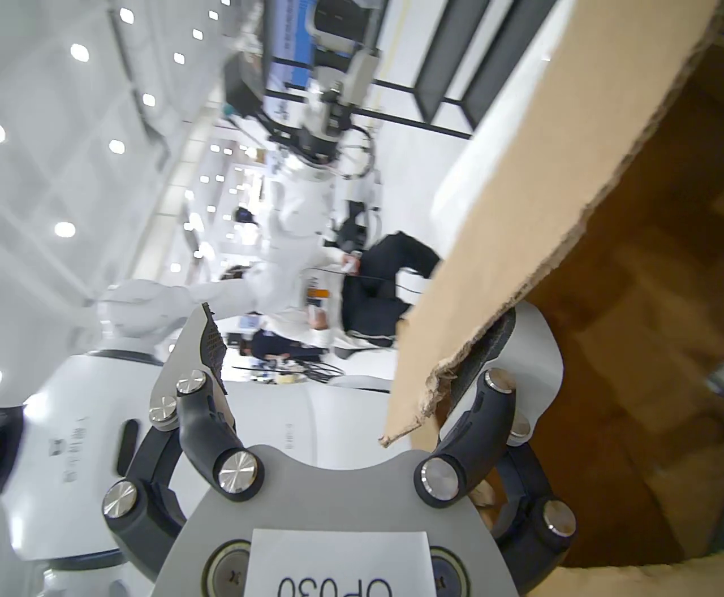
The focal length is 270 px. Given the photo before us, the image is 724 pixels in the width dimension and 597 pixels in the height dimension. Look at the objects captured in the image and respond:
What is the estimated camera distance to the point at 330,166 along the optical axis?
0.346m

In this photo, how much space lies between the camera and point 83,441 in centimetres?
33.3

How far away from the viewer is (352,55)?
289 millimetres

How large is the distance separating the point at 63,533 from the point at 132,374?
0.669 ft

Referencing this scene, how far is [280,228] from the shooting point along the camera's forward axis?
1.457ft

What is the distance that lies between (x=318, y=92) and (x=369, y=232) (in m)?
2.672

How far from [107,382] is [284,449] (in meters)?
0.272

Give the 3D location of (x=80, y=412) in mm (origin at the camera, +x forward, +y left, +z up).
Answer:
(347, 345, -158)

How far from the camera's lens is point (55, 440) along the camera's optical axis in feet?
1.076

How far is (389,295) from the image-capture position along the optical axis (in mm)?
1210

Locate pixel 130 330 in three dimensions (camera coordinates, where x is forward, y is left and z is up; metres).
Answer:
(0.471, 0.369, -0.065)

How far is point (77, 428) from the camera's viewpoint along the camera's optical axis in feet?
1.108

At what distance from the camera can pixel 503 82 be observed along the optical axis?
1104 mm

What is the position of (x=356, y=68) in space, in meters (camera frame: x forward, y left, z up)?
(0.286, -0.015, 0.248)

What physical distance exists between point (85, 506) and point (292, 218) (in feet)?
1.498

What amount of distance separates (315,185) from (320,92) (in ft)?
0.377

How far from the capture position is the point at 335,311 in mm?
1346

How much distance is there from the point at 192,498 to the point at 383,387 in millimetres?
352
